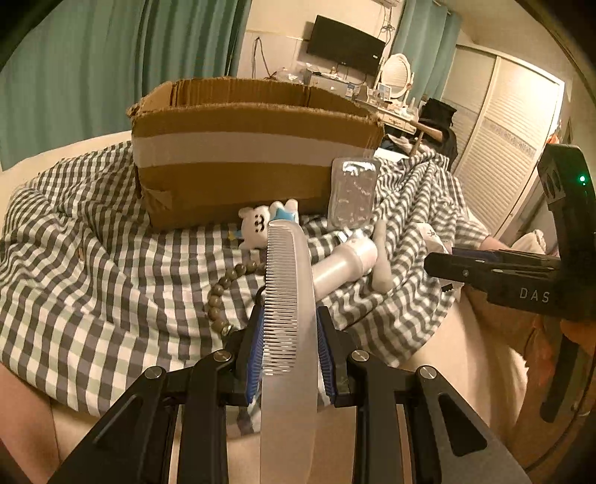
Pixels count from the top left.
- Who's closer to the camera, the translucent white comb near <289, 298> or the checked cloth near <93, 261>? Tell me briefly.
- Should be the translucent white comb.
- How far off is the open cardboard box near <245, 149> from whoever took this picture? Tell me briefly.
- I'd say 7.5 inches.
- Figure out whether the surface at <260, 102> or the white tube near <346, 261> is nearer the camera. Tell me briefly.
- I'd say the white tube near <346, 261>.
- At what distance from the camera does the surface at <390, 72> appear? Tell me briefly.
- Maybe 61.0 inches.
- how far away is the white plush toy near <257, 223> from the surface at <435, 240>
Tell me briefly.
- The distance is about 6.6 inches.
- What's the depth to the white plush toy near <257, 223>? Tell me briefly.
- Somewhere near 9.0 inches.
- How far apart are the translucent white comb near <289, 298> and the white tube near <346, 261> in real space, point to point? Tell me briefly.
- Around 4.8 inches, point to point.
